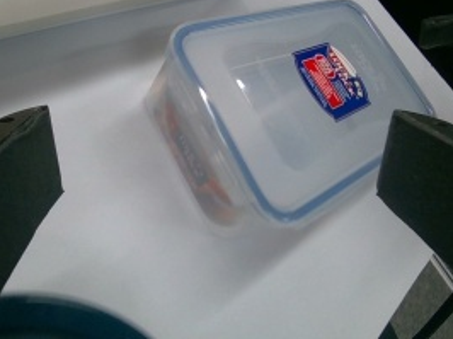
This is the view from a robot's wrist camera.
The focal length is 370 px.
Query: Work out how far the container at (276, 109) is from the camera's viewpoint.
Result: Looks like 20.7 centimetres.
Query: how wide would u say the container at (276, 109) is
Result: Maybe 12.3 centimetres.
